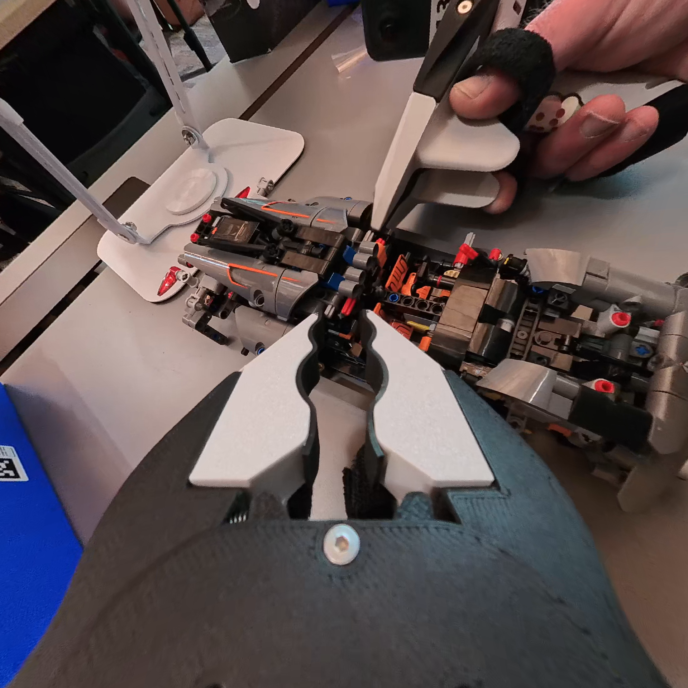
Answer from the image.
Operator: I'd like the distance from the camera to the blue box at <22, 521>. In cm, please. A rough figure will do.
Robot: 18
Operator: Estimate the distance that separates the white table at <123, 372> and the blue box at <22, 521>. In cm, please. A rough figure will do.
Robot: 11
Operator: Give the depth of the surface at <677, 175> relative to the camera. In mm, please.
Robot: 173
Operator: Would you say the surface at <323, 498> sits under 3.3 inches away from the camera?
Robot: No.
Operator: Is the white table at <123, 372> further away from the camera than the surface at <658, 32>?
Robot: Yes.
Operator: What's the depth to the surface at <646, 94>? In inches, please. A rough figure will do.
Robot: 6
